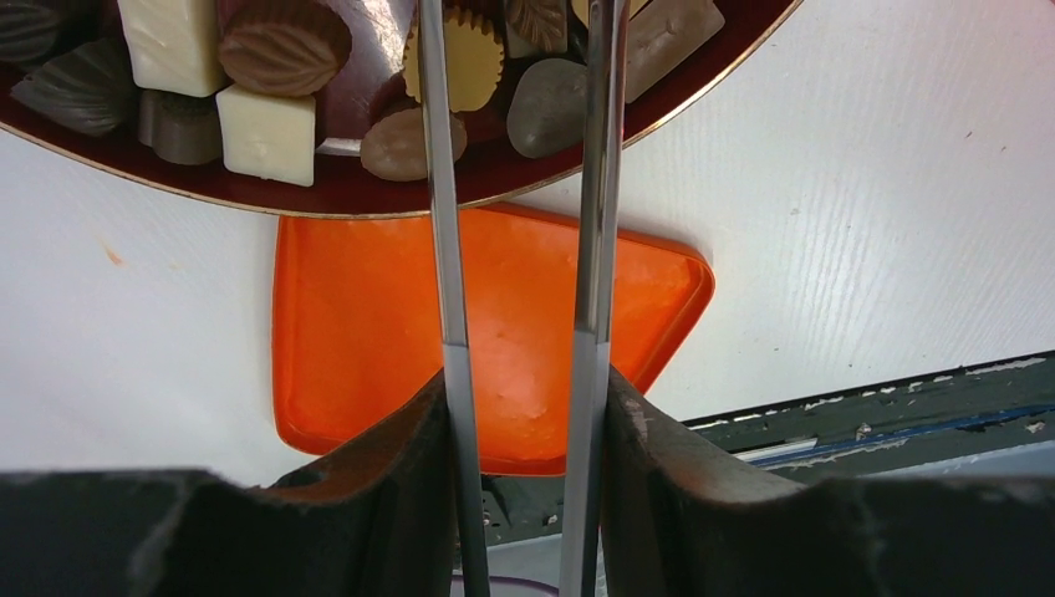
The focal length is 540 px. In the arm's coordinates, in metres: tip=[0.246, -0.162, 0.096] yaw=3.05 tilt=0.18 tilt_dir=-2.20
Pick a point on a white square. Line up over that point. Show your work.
White square: at (265, 123)
Spot straight below the gripper: (510, 214)
Gap right in the picture ≈ -0.074 m
Gap up in the picture ≈ 0.045 m
Picture right, in the arm's axes = (cos(yaw), sin(yaw)) = (cos(3.05), sin(3.05)) = (-0.996, 0.091)
Picture up, in the arm's axes = (-sin(yaw), cos(yaw)) = (-0.091, -0.996)
Move = gap right * picture right + gap up * picture up = -0.074 * (-0.996, 0.091) + 0.045 * (-0.091, -0.996) = (0.070, -0.052) m
Target = tip + move = (0.246, -0.162) + (0.070, -0.052) = (0.316, -0.214) m
Distance to move = sqrt(0.070^2 + (-0.052)^2) = 0.087 m
Already lined up (within 0.02 m)? 0.087 >= 0.02, so no
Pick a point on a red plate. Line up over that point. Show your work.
Red plate: at (499, 174)
Spot straight below the gripper: (510, 214)
Gap right in the picture ≈ -0.004 m
Gap up in the picture ≈ 0.024 m
Picture right, in the arm's axes = (cos(yaw), sin(yaw)) = (cos(3.05), sin(3.05)) = (-0.996, 0.091)
Picture up, in the arm's axes = (-sin(yaw), cos(yaw)) = (-0.091, -0.996)
Move = gap right * picture right + gap up * picture up = -0.004 * (-0.996, 0.091) + 0.024 * (-0.091, -0.996) = (0.002, -0.024) m
Target = tip + move = (0.246, -0.162) + (0.002, -0.024) = (0.248, -0.186) m
Distance to move = sqrt(0.002^2 + (-0.024)^2) = 0.024 m
Already lined up (within 0.02 m)? 0.024 >= 0.02, so no
